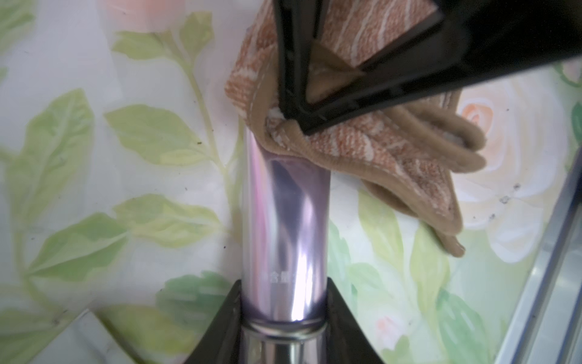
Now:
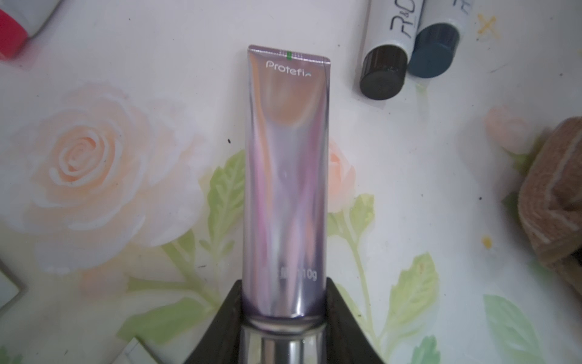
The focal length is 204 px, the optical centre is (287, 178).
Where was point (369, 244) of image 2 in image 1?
[208, 62]
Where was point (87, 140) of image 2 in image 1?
out of view
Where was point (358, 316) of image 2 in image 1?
[198, 142]
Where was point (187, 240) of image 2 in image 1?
out of view
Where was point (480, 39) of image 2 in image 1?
out of view
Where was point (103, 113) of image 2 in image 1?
out of view
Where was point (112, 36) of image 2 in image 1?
out of view
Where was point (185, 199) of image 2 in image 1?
out of view
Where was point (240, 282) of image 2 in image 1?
on the gripper
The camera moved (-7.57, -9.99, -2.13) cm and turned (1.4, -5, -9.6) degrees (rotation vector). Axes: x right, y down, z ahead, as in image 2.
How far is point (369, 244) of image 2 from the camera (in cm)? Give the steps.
Match in image 1: (208, 62)
Lens distortion: small, but non-square pixels can throw off triangulation
Depth by eye: about 13.2 cm
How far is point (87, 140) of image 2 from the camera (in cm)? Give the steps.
Match in image 1: out of view, so can't triangulate
Depth by eye: about 12.3 cm
